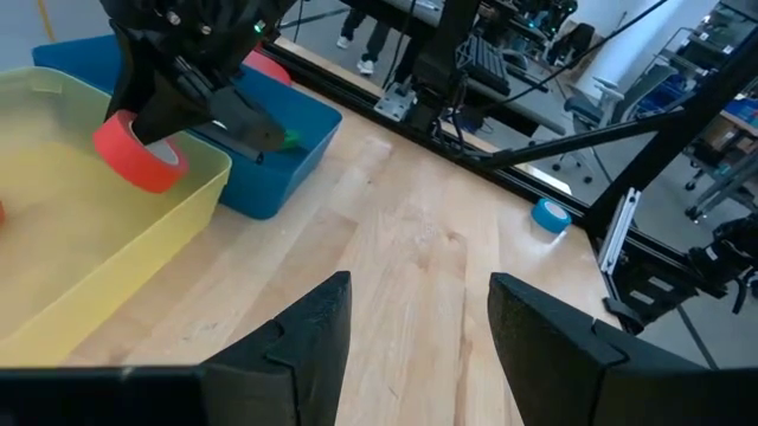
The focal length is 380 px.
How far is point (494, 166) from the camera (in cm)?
67.4
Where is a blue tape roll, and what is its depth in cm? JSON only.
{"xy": [551, 217], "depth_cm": 62.4}
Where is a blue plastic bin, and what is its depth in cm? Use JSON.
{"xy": [264, 182], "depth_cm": 35.0}
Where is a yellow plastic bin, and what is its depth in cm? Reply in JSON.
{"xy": [92, 232], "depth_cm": 30.0}
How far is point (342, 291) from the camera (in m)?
0.090
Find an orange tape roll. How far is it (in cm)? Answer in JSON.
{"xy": [151, 166], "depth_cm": 27.1}
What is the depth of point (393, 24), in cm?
90.3
